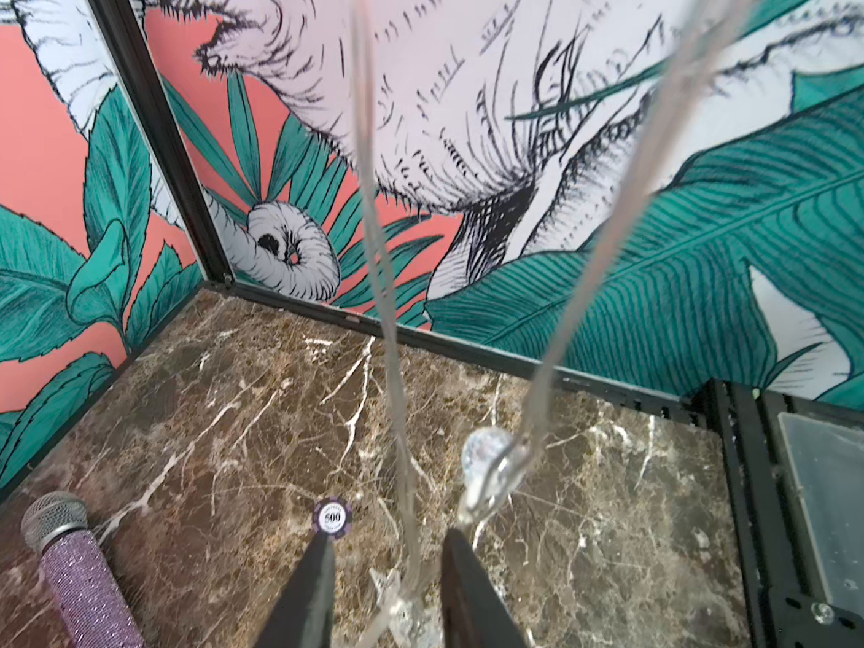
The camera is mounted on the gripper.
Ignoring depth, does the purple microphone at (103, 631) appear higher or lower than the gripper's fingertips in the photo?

Lower

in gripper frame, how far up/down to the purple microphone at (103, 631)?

Down: 0.272 metres

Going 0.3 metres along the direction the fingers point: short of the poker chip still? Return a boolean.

False

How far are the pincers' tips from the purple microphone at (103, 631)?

Approximately 0.376 metres

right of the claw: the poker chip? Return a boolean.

False

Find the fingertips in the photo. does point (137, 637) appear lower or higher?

Lower

